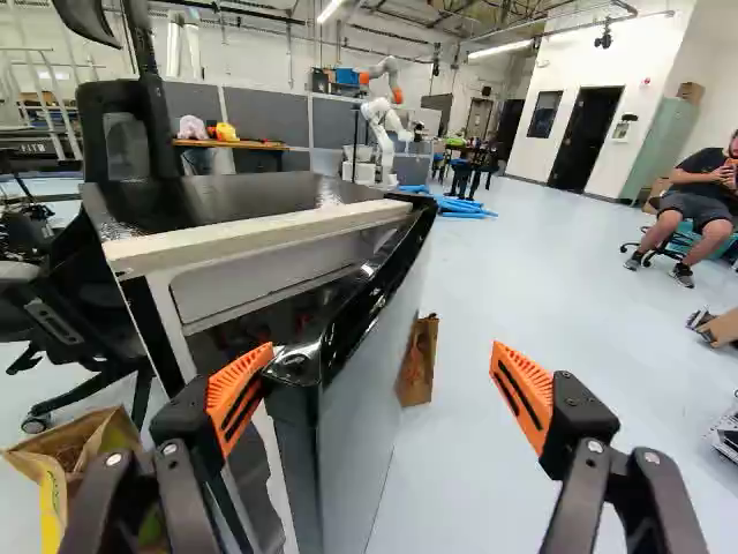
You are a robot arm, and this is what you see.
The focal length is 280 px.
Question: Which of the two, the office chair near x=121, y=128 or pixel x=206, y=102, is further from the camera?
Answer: Pixel x=206, y=102

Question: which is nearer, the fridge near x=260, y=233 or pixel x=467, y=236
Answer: The fridge near x=260, y=233

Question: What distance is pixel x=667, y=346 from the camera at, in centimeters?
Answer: 156.8 cm

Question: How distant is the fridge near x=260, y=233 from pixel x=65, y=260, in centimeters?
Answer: 56.9 cm

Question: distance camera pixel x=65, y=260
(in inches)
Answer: 21.7 in

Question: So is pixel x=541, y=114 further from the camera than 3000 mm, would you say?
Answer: Yes

